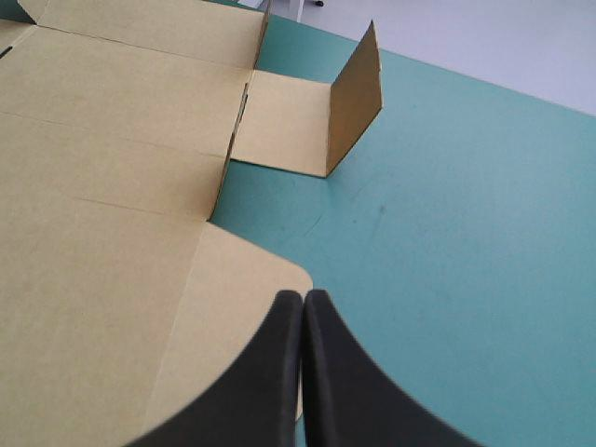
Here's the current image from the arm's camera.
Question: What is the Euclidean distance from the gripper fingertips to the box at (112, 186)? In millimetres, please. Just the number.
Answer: 343

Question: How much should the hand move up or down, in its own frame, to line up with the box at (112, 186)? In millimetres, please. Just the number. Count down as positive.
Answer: 62

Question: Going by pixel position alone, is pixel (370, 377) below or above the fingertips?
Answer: below

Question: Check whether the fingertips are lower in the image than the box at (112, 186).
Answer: yes

